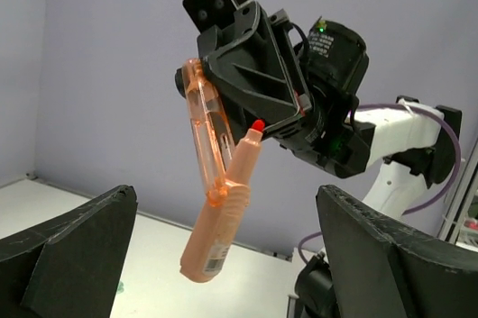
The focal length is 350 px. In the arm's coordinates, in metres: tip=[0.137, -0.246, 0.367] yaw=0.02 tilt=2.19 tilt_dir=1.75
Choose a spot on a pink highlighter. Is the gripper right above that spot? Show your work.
Pink highlighter: at (227, 166)
Going straight down, the gripper lands at: (222, 202)
Offset right in the picture ≈ 0.000 m
Offset up in the picture ≈ 0.017 m
Picture right, in the arm's axes = (cos(yaw), sin(yaw)) = (cos(0.02), sin(0.02)) = (1.000, 0.020)
Picture up, in the arm's axes = (-sin(yaw), cos(yaw)) = (-0.020, 1.000)
Move = offset right · picture right + offset up · picture up = 0.000 · (1.000, 0.020) + 0.017 · (-0.020, 1.000) = (0.000, 0.017) m
Goal = tip + move = (0.137, -0.246) + (0.000, 0.017) = (0.137, -0.229) m
Distance to move = √(0.000² + 0.017²) = 0.017 m
Lined up (within 0.02 m)? 0.017 < 0.02, so yes
